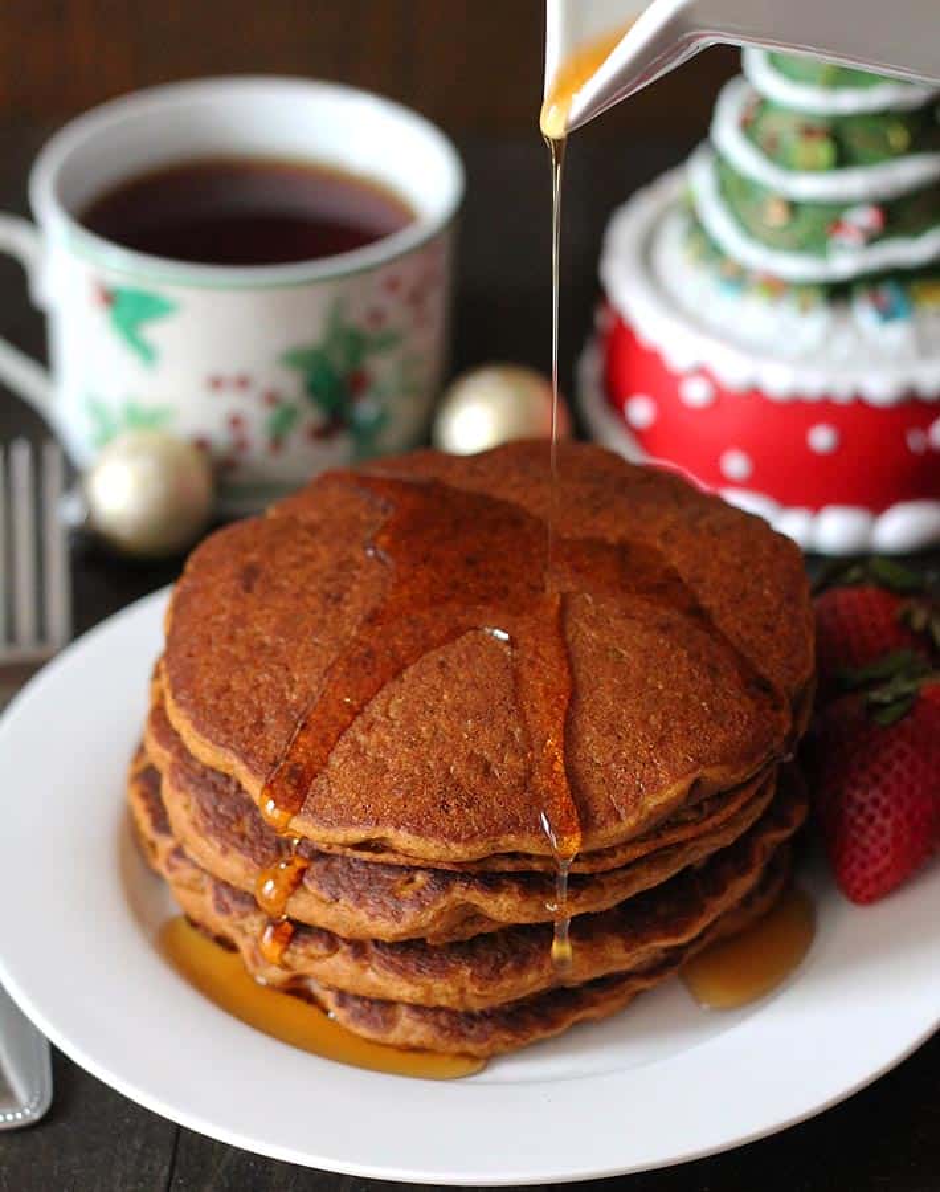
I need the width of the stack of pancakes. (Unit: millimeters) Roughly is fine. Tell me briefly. I'd say 117 mm.
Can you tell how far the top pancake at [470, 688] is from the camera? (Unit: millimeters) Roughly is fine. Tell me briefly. About 459 mm.
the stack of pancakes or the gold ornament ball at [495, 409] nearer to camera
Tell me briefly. The stack of pancakes is in front.
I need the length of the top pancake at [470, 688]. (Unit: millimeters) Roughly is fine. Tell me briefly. My estimate is 110 mm.
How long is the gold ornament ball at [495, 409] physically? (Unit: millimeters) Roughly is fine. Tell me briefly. Maybe 29 mm.
